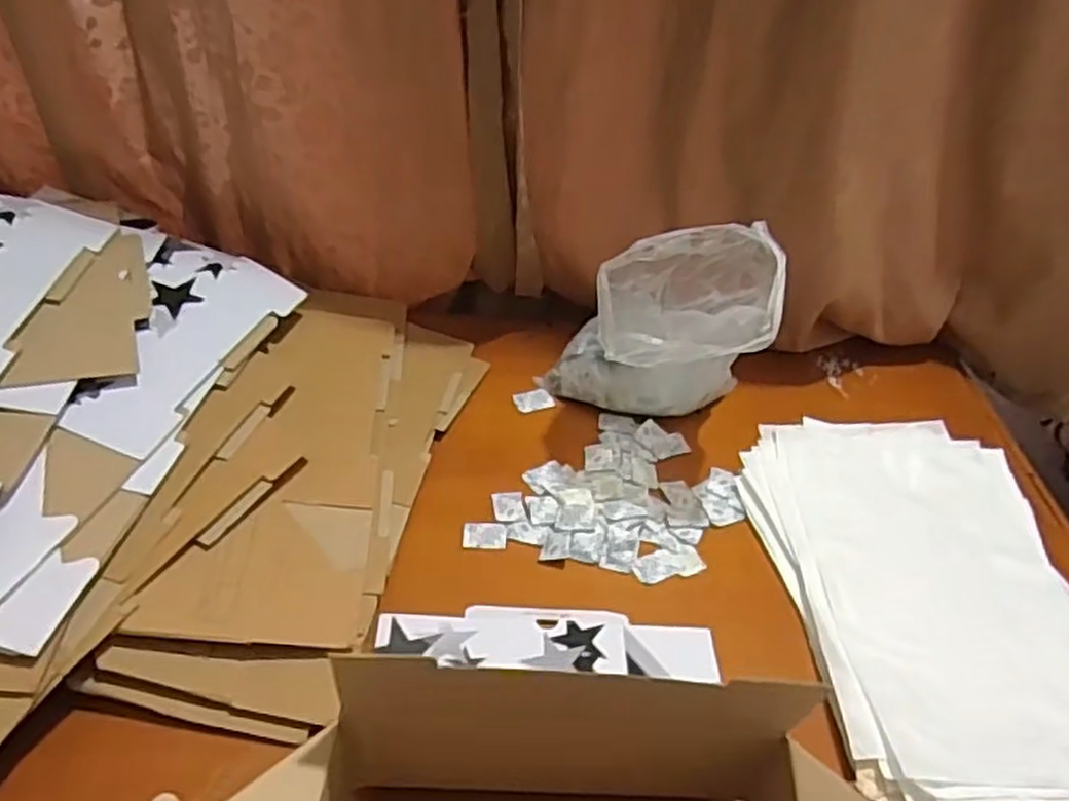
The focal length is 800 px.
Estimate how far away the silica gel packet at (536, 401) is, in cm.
88.5
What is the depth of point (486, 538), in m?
0.74
